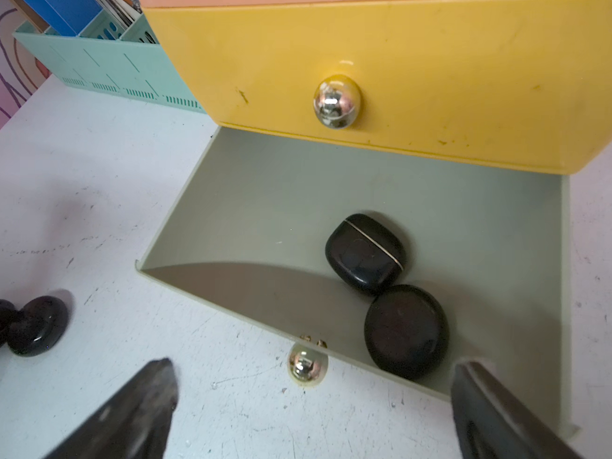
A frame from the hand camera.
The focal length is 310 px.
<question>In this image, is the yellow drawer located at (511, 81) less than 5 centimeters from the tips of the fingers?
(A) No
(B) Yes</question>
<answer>A</answer>
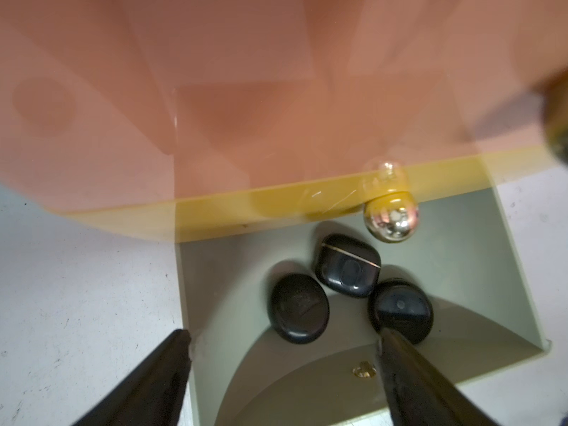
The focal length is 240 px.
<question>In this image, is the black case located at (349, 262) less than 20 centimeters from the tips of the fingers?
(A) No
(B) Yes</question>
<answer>B</answer>
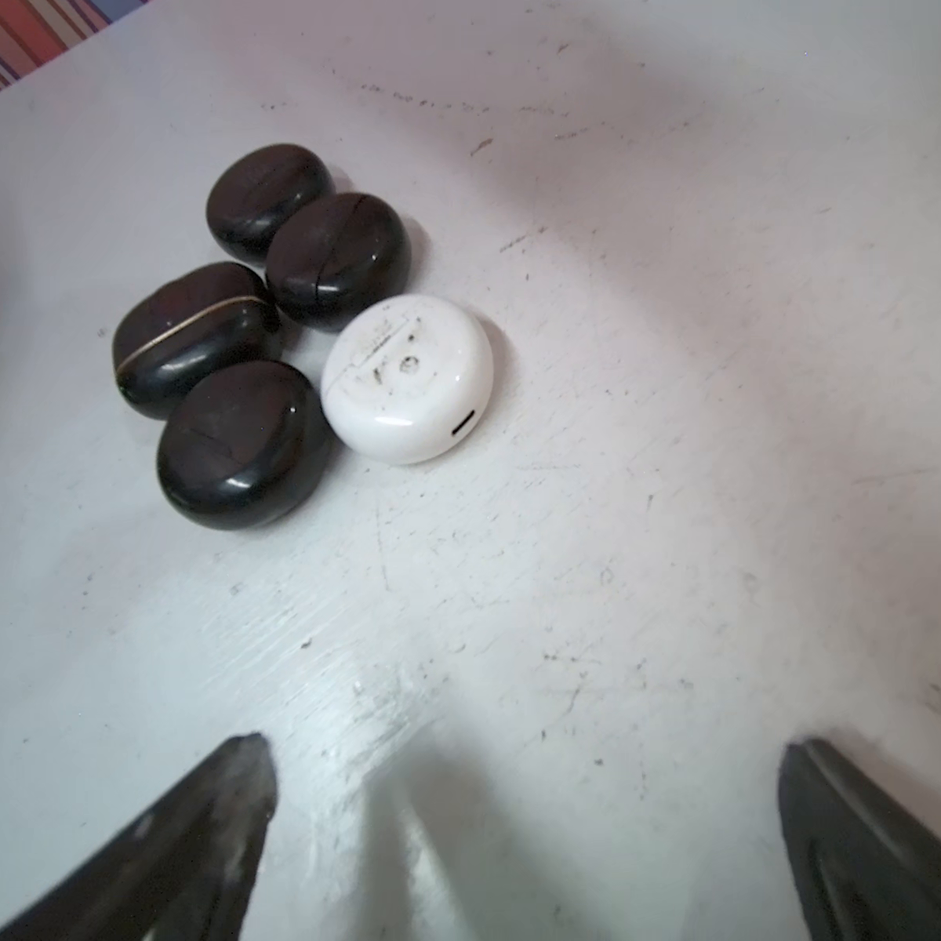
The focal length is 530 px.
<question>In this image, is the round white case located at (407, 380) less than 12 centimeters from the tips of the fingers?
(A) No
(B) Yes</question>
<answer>B</answer>
